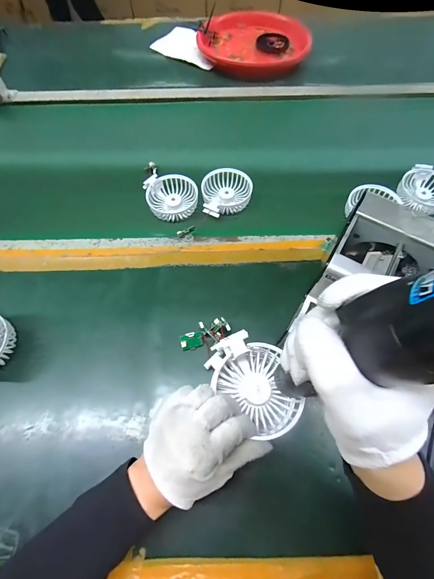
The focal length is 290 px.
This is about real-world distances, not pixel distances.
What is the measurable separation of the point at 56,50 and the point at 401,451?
3.650 ft

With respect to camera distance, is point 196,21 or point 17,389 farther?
point 196,21

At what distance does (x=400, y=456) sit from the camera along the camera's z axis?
0.533 ft

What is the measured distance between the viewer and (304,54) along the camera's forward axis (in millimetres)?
668

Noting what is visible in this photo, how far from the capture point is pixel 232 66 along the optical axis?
0.693m

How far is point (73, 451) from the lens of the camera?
35.5 centimetres

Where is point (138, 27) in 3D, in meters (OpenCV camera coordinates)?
(-0.227, -0.750, 0.808)

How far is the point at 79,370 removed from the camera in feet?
1.301

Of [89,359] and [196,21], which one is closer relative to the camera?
[89,359]

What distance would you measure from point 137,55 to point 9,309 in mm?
737

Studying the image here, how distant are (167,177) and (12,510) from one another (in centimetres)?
50.8

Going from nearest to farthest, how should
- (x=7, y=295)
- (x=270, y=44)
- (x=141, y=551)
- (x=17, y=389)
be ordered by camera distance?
(x=141, y=551) < (x=17, y=389) < (x=7, y=295) < (x=270, y=44)

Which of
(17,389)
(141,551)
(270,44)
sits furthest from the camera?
(270,44)

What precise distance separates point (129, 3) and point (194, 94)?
74.17 inches

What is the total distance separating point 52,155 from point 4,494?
59.1cm

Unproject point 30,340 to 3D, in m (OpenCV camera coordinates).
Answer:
(-0.271, 0.074, 0.418)

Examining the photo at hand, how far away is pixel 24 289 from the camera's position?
0.440 metres

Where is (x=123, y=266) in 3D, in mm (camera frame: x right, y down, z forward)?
(-152, -38, 464)

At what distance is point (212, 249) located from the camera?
0.476 m

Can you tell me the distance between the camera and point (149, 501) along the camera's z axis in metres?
0.271

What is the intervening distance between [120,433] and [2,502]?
0.141 meters

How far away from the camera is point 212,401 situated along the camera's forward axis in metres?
0.263

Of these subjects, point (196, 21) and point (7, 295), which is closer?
point (7, 295)
